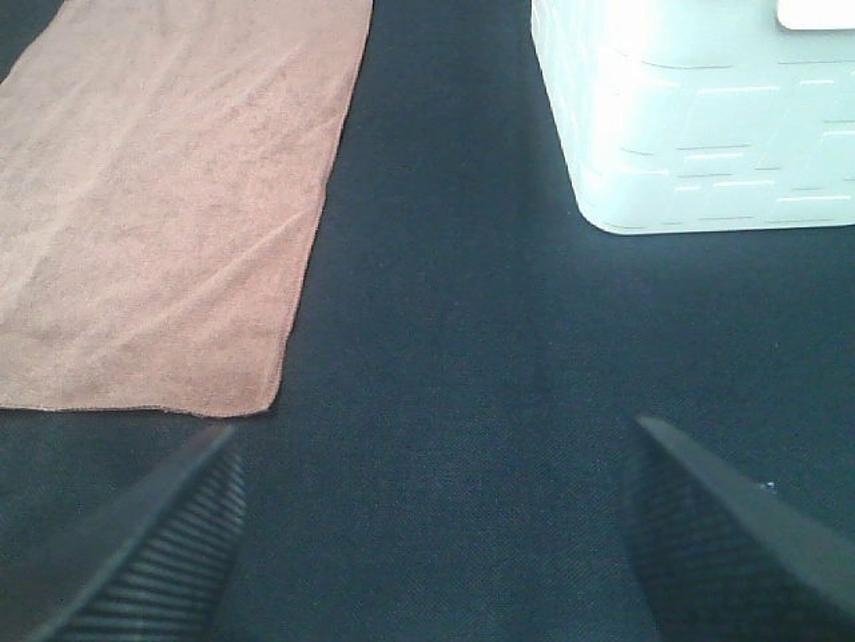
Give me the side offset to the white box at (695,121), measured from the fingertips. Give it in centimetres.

16.5 cm to the right, approximately.

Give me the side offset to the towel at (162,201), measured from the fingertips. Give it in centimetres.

18.5 cm to the left, approximately.

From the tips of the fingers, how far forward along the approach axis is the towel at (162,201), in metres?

Still 0.385 m.

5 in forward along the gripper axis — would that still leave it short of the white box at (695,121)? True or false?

True.

